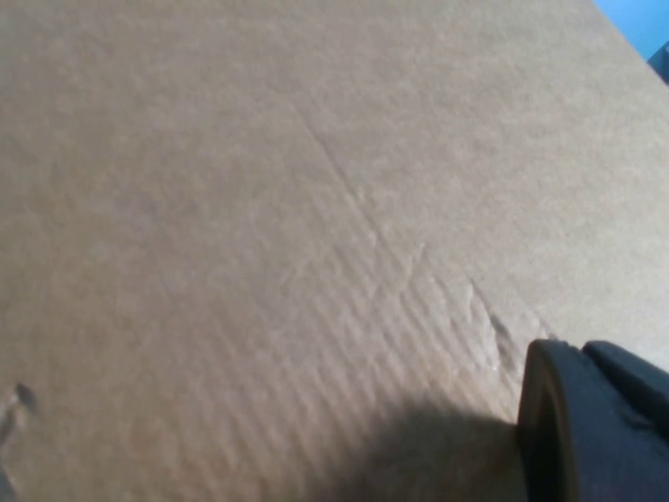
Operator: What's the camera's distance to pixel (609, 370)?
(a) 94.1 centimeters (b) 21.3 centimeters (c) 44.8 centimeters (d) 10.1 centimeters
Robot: (d) 10.1 centimeters
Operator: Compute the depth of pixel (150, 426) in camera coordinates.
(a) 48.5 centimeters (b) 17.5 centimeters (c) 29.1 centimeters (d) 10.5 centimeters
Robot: (d) 10.5 centimeters
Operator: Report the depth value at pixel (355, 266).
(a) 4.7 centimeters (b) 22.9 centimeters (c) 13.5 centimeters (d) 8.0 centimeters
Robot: (c) 13.5 centimeters
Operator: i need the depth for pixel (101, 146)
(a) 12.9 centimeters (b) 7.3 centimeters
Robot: (a) 12.9 centimeters
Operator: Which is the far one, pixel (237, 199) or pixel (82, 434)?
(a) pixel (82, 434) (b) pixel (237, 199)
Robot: (b) pixel (237, 199)
